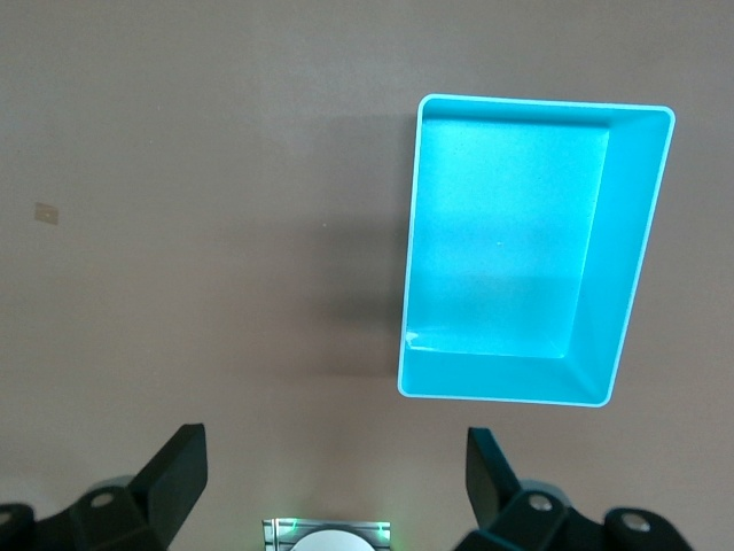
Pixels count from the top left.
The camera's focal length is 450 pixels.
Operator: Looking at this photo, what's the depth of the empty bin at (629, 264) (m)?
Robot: roughly 0.464 meters
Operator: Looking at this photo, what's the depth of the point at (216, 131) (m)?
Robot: roughly 0.522 meters
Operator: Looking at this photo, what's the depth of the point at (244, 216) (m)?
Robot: roughly 0.549 meters
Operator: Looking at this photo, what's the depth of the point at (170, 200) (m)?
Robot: roughly 0.545 meters
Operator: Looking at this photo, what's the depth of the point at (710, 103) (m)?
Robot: roughly 0.497 meters
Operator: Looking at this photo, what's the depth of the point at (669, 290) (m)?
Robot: roughly 0.558 meters
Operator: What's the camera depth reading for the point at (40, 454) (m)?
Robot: roughly 0.657 meters
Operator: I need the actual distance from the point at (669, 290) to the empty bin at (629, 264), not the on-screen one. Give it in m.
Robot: roughly 0.146 meters
